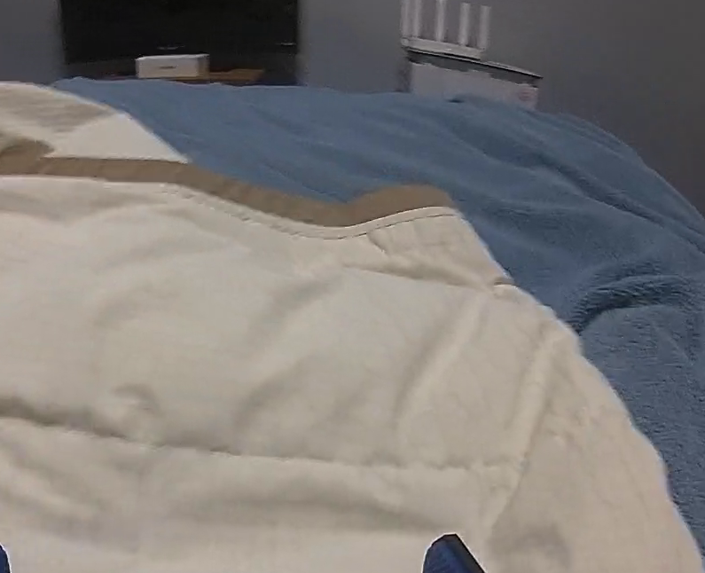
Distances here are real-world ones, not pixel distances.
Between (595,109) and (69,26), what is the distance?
1.648 metres

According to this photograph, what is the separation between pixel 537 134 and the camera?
66.9cm

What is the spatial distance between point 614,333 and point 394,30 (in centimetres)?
146.3

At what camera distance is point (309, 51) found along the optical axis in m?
1.542

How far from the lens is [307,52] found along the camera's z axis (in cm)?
154.4

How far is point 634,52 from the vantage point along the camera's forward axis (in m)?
1.491

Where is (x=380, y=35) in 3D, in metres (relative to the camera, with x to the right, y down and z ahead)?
(0.119, -0.750, 1.513)

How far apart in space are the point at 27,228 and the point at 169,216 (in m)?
0.065

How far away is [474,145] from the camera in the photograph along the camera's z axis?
630 millimetres

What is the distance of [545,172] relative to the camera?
0.552 metres

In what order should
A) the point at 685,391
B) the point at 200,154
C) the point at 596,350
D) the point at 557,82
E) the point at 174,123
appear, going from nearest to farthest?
1. the point at 685,391
2. the point at 596,350
3. the point at 200,154
4. the point at 174,123
5. the point at 557,82

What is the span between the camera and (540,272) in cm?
37.3

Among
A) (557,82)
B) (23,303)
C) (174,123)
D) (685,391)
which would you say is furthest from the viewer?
(557,82)

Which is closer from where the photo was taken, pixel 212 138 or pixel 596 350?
pixel 596 350

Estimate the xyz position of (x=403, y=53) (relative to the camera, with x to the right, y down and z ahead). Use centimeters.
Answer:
(18.1, -70.0, 154.1)

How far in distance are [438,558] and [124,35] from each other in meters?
1.735

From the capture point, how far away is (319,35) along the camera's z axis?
4.985 feet

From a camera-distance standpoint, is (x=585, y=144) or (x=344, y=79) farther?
(x=344, y=79)

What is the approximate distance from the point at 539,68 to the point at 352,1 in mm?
584

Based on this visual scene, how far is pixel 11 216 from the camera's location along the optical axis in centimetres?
21.5

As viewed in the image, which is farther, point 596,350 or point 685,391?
point 596,350

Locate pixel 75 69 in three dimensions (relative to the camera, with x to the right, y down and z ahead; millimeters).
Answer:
(-879, -790, 1600)

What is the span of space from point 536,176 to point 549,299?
0.242 meters
